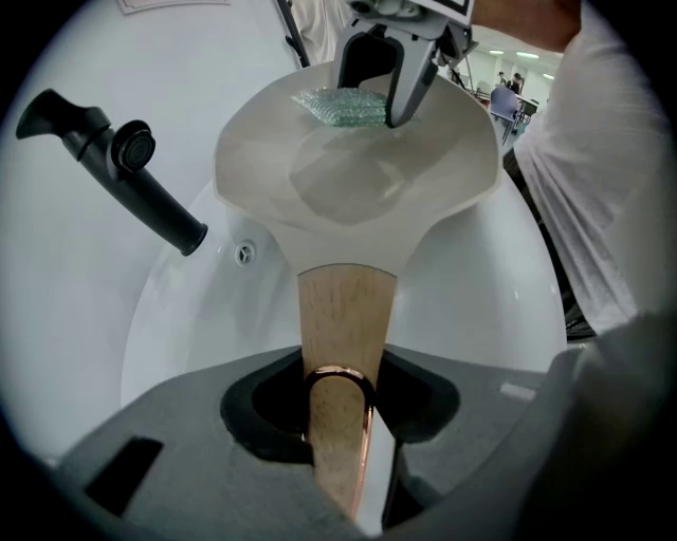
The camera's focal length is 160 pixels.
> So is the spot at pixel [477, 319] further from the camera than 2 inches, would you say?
yes
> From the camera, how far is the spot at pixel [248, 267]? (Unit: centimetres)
15.9 centimetres
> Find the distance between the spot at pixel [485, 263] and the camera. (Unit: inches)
5.0 inches
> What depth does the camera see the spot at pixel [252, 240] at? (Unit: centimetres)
16.4 centimetres
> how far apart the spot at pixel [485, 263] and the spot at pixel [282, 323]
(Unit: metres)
0.220 metres
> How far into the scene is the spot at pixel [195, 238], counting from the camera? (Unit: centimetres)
13.9 centimetres
